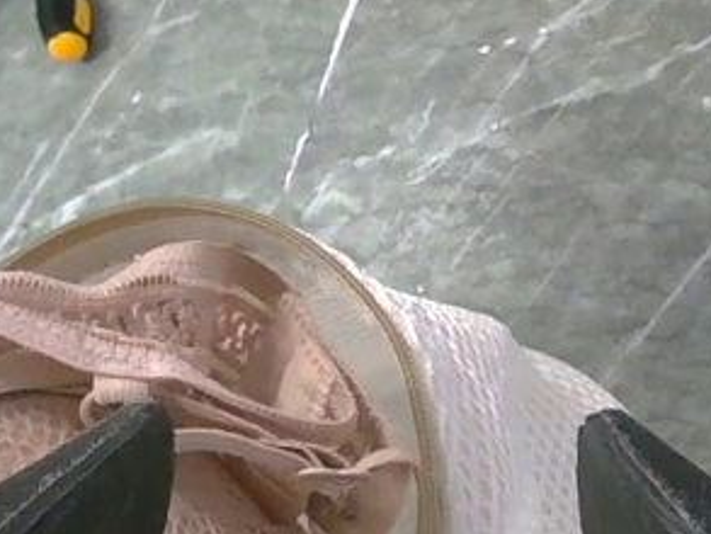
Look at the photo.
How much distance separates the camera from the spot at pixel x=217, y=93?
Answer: 47.7 cm.
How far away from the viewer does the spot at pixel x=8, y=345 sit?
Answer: 15.9 cm.
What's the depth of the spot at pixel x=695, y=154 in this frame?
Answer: 36.0 cm.
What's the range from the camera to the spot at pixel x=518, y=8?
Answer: 41.6 cm.
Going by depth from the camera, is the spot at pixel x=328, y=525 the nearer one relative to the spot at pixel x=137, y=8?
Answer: Yes.
